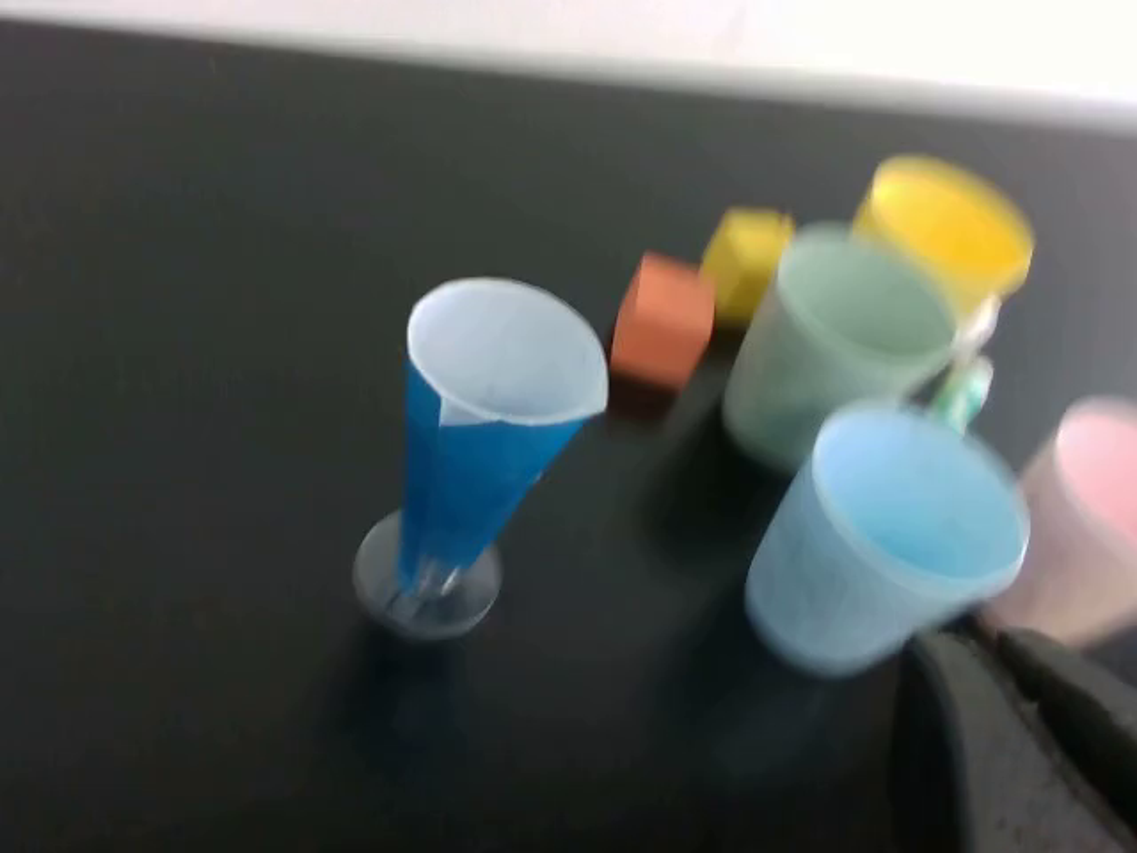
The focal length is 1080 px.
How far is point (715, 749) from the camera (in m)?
0.37
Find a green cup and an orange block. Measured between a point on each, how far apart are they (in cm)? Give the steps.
Green cup: at (855, 324), depth ≈ 45.6 cm
Orange block: at (665, 320), depth ≈ 46.2 cm
Gap in the image plane ≈ 7.9 cm
Depth gap = 46.2 − 45.6 = 0.6 cm
Distance = √(gap in the image plane² + depth gap²) = √(7.9² + 0.6²) = 7.9 cm
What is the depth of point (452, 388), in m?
0.27
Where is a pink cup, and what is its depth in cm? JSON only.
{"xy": [1072, 594], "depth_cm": 40.8}
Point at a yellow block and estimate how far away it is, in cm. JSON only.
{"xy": [743, 249], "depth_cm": 50.8}
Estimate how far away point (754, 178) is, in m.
0.62
